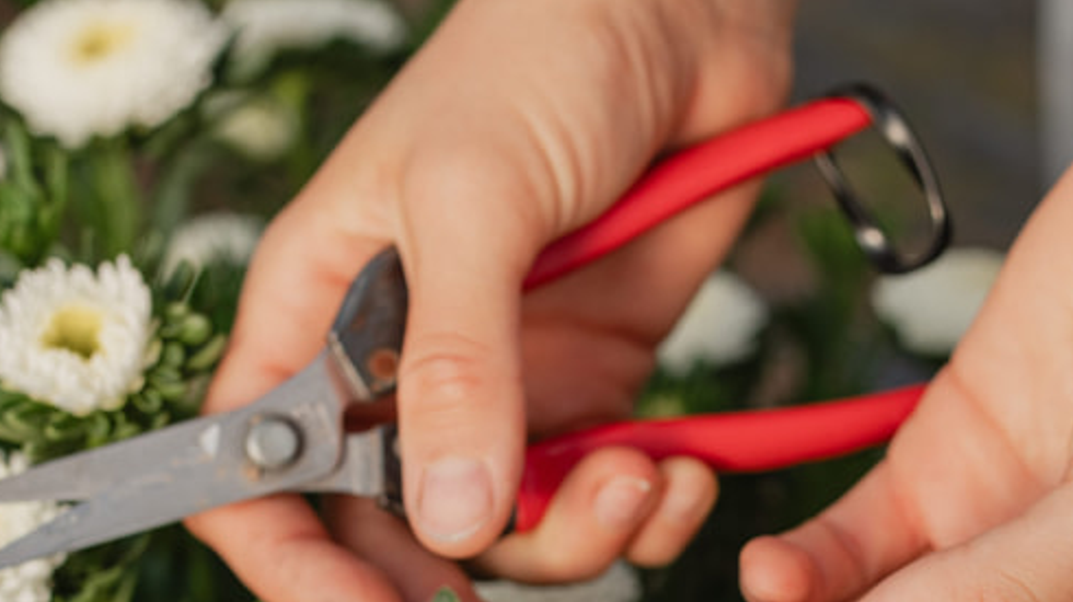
Say the depth of the pruning shears. Reply in plain English.
=> It's about 48.1 centimetres away.
What's the camera depth reading for the red shear handle located at (721, 441)? Reply in plain English.
=> The camera is 49.1 centimetres from the red shear handle located at (721, 441).
How far is the spot at (1071, 290) from where the picture was taken? Reply in plain English.
=> The camera is 48.5 centimetres from the spot at (1071, 290).
the camera and the spot at (609, 364) less than 41 centimetres apart? Answer yes or no.
=> No.
